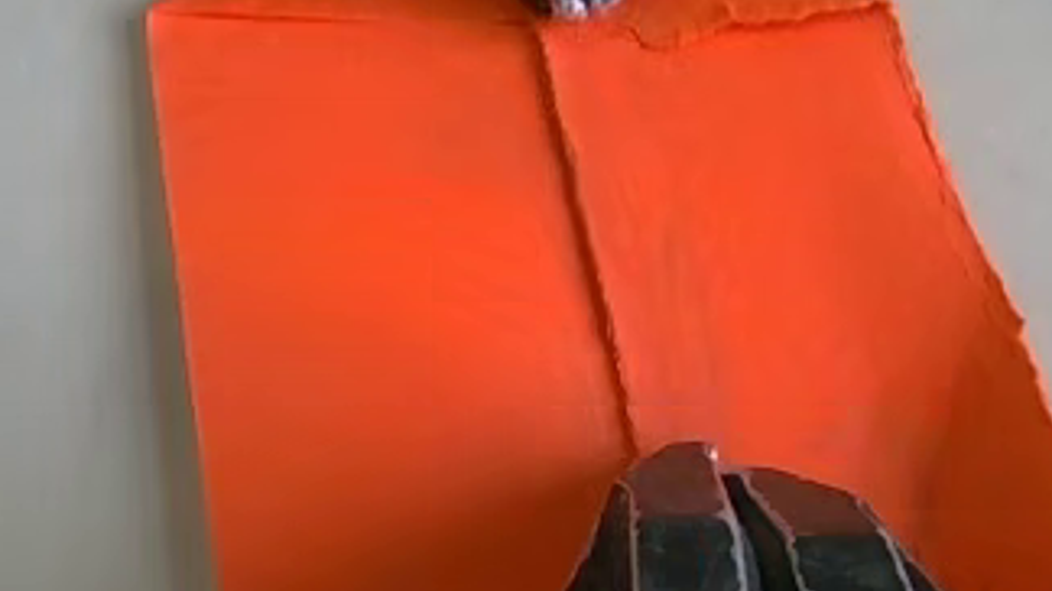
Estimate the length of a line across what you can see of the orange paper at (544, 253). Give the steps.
Actual size: about 7.1 cm
Edges: (189, 362), (931, 135)
Size in pixels = sqrt((931 - 189)^2 + (362 - 135)^2) = 776 px
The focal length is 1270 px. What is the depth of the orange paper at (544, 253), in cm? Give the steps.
Distance = focal length * actual size / size in pixels = 1270 * 7.1 / 776 = 11.6 cm
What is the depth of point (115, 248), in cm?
10.6
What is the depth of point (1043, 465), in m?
0.11
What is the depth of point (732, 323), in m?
0.11
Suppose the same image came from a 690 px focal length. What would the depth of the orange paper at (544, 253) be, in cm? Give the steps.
Distance = focal length * actual size / size in pixels = 690 * 7.1 / 776 = 6.3 cm
